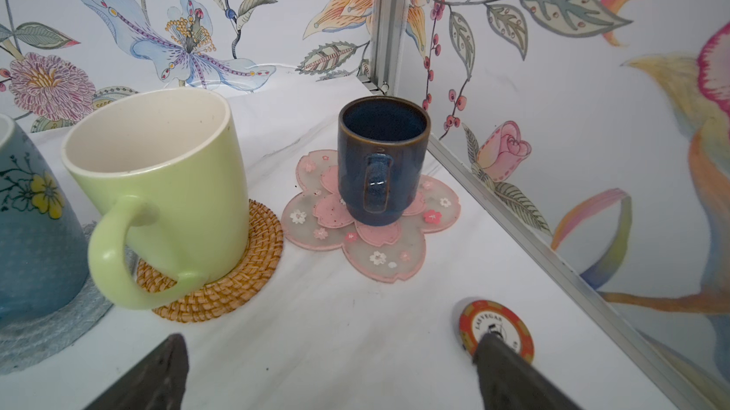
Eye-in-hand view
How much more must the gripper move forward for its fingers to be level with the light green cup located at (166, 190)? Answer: 58 millimetres.
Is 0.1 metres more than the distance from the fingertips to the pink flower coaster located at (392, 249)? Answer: Nope.
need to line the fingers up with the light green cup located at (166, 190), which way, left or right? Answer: Left.
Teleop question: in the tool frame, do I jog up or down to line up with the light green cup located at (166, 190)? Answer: Up.
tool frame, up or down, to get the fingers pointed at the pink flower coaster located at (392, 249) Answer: Down.
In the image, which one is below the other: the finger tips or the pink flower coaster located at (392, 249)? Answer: The finger tips.
